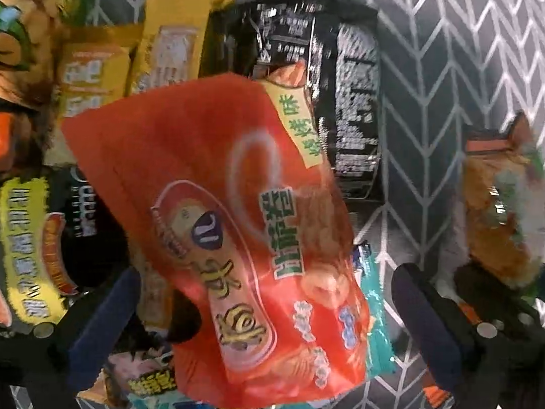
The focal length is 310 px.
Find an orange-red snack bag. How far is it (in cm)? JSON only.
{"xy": [247, 239], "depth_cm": 10.4}
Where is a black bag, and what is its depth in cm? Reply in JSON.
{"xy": [316, 78], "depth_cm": 12.5}
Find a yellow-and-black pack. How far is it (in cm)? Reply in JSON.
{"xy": [25, 239], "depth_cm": 9.2}
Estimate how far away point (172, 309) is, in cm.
12.2
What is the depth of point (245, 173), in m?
0.102
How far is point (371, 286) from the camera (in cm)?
15.7
